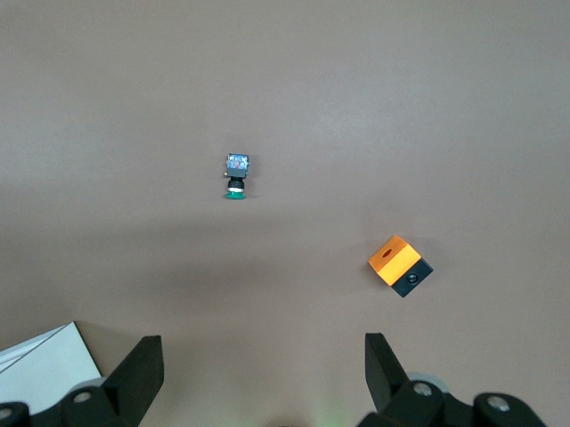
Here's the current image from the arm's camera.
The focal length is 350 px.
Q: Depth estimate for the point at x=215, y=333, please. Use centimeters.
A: around 68.0 cm
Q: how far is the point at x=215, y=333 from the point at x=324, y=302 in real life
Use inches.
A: around 8.8 in
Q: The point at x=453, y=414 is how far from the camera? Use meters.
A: around 0.100 m
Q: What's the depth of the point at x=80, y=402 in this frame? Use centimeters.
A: around 10.1 cm
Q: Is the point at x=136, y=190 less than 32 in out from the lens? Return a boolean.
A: true
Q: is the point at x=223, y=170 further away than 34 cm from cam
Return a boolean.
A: true
